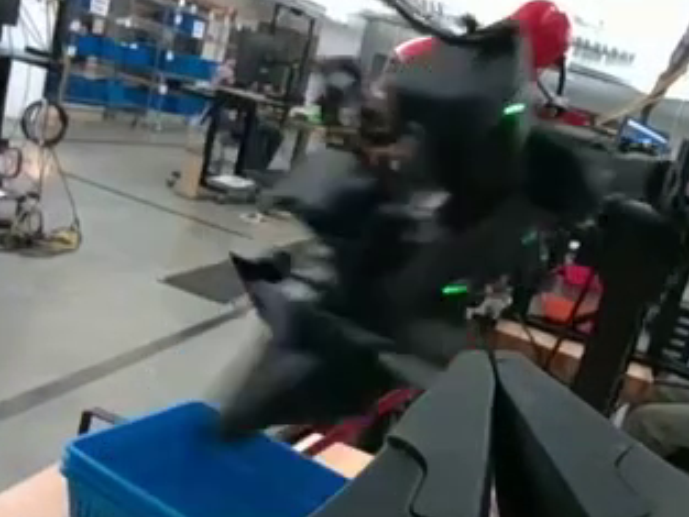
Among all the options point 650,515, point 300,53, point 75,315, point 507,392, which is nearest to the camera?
point 650,515

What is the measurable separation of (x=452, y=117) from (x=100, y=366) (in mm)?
2794

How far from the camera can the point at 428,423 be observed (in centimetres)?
7.8

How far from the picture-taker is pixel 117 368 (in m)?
2.910

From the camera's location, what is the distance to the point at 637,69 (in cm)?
470.8

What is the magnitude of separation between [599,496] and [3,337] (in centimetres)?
319.4

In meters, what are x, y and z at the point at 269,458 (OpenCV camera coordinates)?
(-0.049, 0.136, 0.494)

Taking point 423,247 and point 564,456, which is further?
point 423,247

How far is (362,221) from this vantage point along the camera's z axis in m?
0.336

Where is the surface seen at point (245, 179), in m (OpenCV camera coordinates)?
(-0.764, -0.632, 5.838)

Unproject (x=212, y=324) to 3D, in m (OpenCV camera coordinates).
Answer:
(-0.622, 0.319, 3.552)

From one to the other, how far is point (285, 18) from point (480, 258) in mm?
5432

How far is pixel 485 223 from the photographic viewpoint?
0.339 metres

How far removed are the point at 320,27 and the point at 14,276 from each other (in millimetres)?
2884

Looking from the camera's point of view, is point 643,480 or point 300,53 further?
point 300,53

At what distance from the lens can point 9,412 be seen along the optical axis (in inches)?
97.37

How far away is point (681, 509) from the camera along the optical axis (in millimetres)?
57

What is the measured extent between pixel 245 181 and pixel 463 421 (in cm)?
584.7

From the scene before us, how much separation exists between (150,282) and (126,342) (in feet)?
2.517

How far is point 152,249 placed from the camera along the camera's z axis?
443.4 cm

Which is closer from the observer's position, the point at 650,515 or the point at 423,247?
the point at 650,515

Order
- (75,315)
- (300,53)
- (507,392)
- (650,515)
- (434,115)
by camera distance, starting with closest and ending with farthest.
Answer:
(650,515) → (507,392) → (434,115) → (75,315) → (300,53)

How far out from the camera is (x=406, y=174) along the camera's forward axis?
0.336 metres
